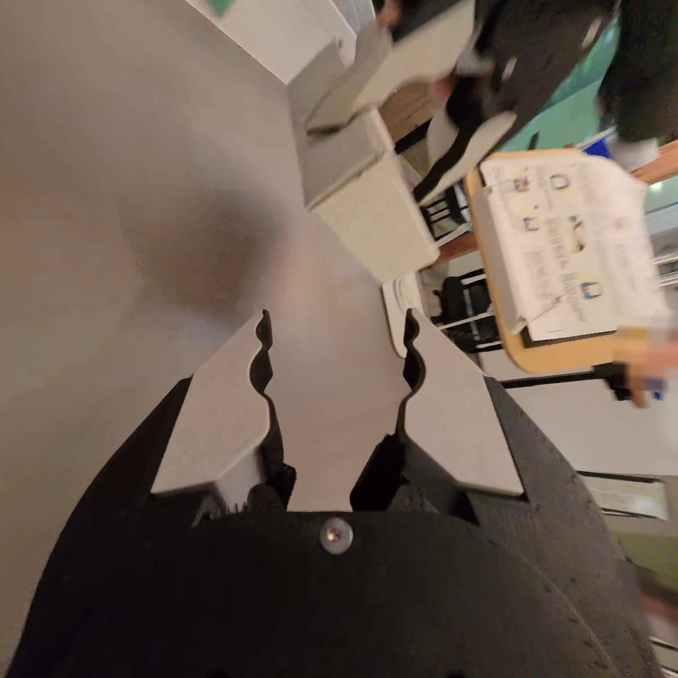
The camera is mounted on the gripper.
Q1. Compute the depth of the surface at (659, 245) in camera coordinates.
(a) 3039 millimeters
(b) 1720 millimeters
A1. a

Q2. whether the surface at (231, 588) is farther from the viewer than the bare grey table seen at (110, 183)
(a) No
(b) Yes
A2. a

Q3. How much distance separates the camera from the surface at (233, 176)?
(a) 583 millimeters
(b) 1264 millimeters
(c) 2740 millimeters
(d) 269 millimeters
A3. d

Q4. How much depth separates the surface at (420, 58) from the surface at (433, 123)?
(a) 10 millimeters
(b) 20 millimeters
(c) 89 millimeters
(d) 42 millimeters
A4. c

